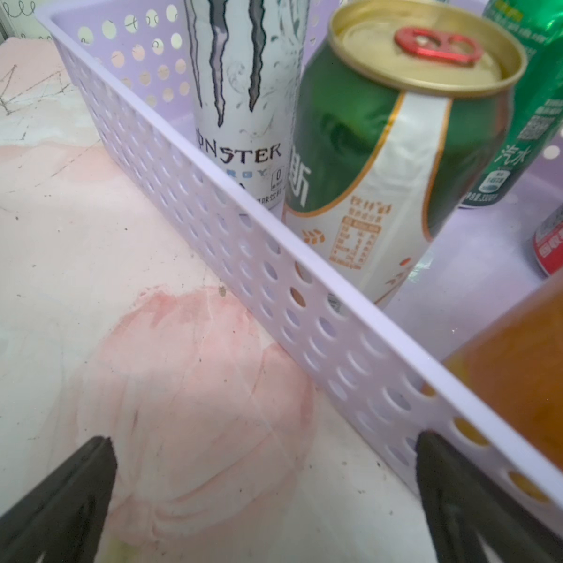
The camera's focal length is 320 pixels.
1. If two balls were rolled at equal speed straight from the camera, one to the tall silver-white can at (247,36) and one to the gold-topped can at (406,95), which object would be hit later, the gold-topped can at (406,95) or the tall silver-white can at (247,36)?
[a] the gold-topped can
[b] the tall silver-white can
[b]
2. If you listed the objects in the order a Hebrew reader scans a line, which comes last, the gold-topped can at (406,95) or the tall silver-white can at (247,36)?
[a] the gold-topped can
[b] the tall silver-white can
[b]
3. Setting something down next to the tall silver-white can at (247,36) but not between the tall silver-white can at (247,36) and the gold-topped can at (406,95), which side of the tall silver-white can at (247,36) should it go, right or left?
[a] right
[b] left
[b]
4. Hooking the basket at (121,41) and towing it leftward across the picture would take it which way, toward the centre or away from the centre?
[a] away from the centre
[b] toward the centre
[a]
